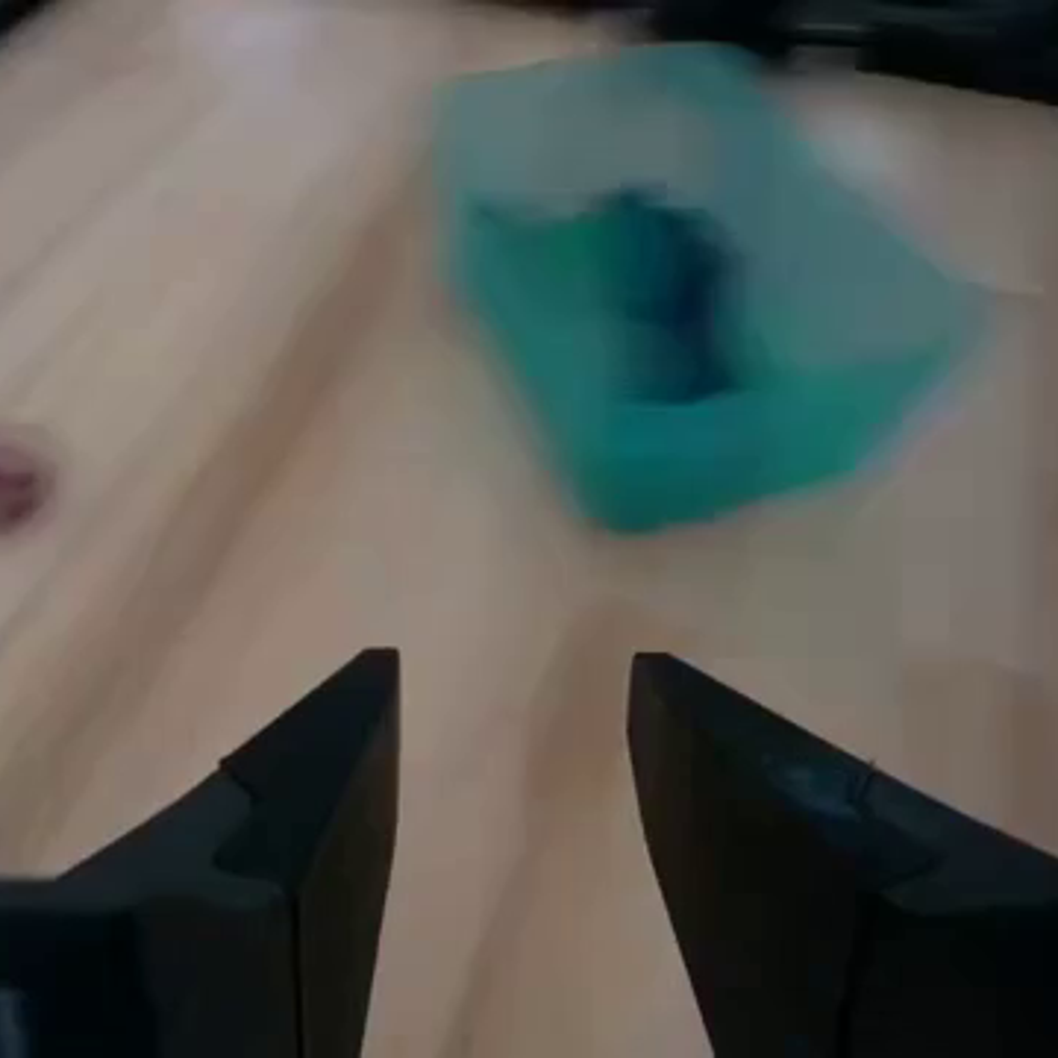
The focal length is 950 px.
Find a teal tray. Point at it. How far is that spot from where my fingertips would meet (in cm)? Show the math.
Where the fingertips would meet: pixel (526, 703), depth ≈ 11.0 cm
Teal tray: pixel (656, 119), depth ≈ 38.9 cm
Forward = object depth − fingertip depth = 38.9 − 11.0 = 27.9 cm
Right of the fingertips ≈ 8.0 cm
Down from the fingertips ≈ -19.1 cm
Total distance = √(forward² + right² + down²) = √(27.9² + 8.0² + (-19.1)²) = 34.7 cm
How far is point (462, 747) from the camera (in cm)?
27.4
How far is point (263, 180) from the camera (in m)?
0.437
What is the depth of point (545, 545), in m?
0.317
